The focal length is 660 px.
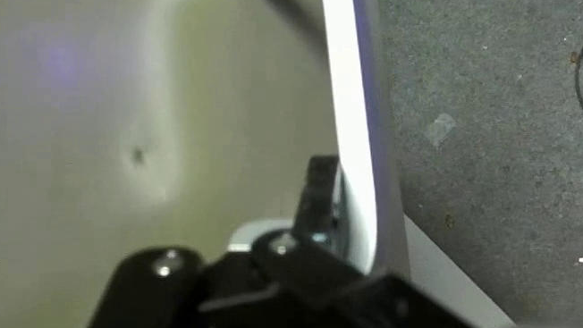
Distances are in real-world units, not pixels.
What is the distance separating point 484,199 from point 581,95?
281mm

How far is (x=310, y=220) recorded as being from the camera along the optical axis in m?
0.129

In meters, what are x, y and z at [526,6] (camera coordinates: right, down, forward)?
(0.481, -0.324, 1.283)

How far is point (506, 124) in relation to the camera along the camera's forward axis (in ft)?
4.191

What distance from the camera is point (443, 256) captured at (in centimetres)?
118.8

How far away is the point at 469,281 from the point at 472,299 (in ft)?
0.257

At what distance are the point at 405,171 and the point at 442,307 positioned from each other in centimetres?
130.3

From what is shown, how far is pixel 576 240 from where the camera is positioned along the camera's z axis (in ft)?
3.889

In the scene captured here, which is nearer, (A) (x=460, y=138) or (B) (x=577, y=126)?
(B) (x=577, y=126)

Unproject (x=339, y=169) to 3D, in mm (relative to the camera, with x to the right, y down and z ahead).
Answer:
(11, 1, 149)

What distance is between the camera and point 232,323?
118mm

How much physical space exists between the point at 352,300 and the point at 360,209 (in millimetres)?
59

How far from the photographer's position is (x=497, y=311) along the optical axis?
111.7 cm

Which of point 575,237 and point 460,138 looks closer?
point 575,237

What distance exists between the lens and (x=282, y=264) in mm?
112

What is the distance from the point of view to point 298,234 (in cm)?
12.2

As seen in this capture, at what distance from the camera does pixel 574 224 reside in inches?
46.86

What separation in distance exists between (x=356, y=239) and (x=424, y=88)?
126.8 centimetres

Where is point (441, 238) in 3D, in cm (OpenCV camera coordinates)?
(30.5, 15.2, 131.9)

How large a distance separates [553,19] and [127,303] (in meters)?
1.309
